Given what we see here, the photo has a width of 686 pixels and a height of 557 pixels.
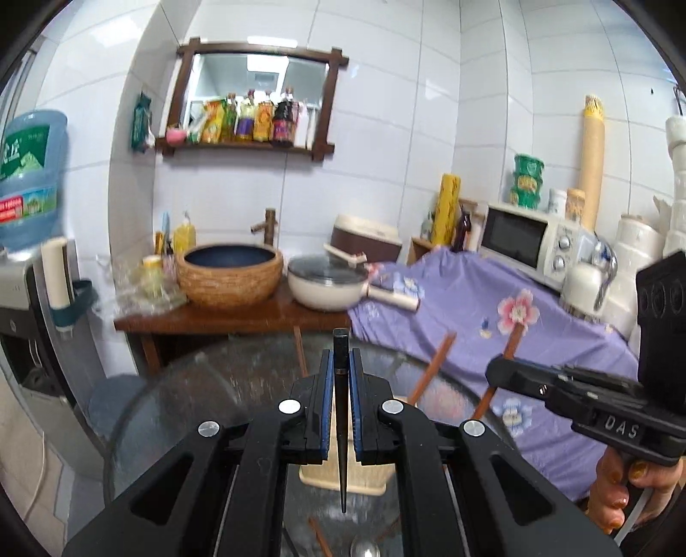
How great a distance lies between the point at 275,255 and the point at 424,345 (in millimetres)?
604

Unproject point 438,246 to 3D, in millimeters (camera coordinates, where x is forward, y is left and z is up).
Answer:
(1168, -451, 197)

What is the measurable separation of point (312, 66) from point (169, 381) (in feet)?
4.270

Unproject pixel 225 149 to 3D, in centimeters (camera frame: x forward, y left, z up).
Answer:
(91.5, 49.3, 58.4)

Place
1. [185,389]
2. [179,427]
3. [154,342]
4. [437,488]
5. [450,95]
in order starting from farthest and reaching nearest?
[450,95], [154,342], [185,389], [179,427], [437,488]

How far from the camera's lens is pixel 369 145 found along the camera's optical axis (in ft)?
3.634

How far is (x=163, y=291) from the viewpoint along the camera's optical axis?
0.704 m

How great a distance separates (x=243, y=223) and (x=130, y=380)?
80.4 centimetres

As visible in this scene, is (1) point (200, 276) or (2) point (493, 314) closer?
(1) point (200, 276)

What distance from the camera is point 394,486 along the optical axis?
12.72 inches

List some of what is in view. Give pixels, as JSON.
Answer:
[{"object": "black chopstick", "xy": [342, 424]}]

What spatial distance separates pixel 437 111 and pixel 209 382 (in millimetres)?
1554

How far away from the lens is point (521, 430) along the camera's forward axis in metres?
0.558

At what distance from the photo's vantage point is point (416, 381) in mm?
592

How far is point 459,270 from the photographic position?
3.323ft

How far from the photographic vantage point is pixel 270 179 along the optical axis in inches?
40.71

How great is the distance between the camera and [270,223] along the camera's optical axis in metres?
1.020
